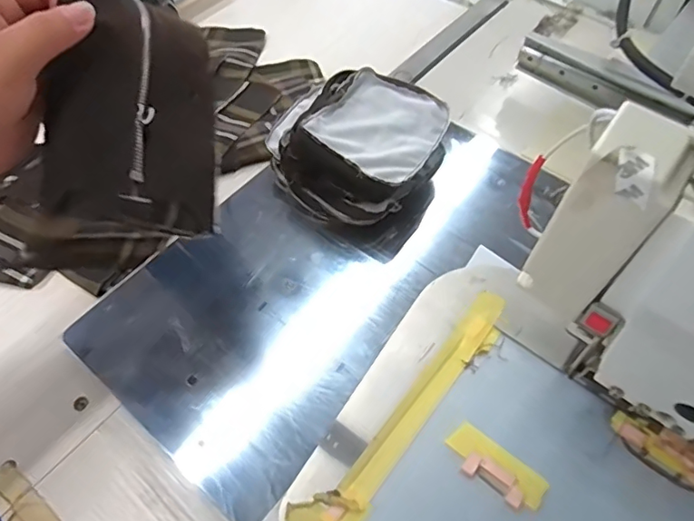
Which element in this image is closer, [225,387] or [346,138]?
[225,387]

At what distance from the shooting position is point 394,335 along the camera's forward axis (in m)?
0.468

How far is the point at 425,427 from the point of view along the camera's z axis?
0.427m

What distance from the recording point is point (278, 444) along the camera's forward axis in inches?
16.57

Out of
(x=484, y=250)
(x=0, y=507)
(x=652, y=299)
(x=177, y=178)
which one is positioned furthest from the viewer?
(x=484, y=250)

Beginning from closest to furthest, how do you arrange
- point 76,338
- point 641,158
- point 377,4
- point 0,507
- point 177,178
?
point 641,158 < point 177,178 < point 0,507 < point 76,338 < point 377,4

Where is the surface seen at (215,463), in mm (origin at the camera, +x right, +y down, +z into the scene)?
(-104, 160, 420)

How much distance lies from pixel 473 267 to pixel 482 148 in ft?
0.555

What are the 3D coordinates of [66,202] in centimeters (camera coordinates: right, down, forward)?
(-17.0, -3.5, 31.3)

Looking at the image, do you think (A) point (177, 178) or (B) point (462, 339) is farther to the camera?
(B) point (462, 339)

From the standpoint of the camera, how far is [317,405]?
43.4 cm

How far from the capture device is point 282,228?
0.531m

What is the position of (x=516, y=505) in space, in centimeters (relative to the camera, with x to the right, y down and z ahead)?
(12.3, 17.7, 39.5)

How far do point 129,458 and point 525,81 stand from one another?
59.6 centimetres

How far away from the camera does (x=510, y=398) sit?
17.33 inches

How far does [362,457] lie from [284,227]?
0.232 m

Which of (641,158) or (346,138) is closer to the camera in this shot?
(641,158)

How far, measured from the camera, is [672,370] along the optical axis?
31.1 cm

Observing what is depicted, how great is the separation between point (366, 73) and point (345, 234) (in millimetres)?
169

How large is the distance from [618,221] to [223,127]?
1.518ft

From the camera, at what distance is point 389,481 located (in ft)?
1.329

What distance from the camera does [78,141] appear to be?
31.3 cm

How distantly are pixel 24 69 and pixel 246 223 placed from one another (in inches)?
10.50
